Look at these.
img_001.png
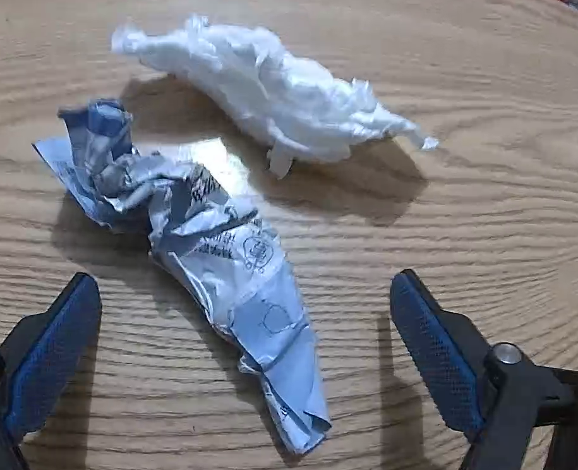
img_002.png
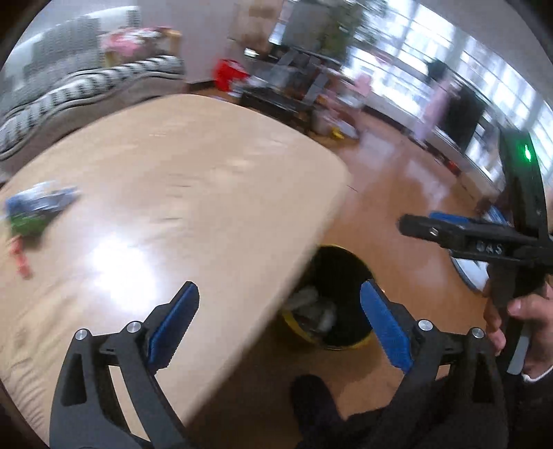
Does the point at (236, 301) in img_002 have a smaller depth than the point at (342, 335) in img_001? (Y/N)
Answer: N
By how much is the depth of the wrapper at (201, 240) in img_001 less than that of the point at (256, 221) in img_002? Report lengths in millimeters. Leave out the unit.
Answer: 127
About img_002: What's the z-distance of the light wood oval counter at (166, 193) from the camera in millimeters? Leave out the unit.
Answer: 227
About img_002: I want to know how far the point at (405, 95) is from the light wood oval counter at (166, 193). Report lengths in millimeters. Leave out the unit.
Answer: 3450
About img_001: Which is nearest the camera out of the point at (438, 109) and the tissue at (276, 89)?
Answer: tissue at (276, 89)
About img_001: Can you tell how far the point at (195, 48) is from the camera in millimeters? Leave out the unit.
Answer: 122
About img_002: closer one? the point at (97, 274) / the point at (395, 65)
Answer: point at (97, 274)
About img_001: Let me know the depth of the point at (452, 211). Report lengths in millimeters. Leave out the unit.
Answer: 153
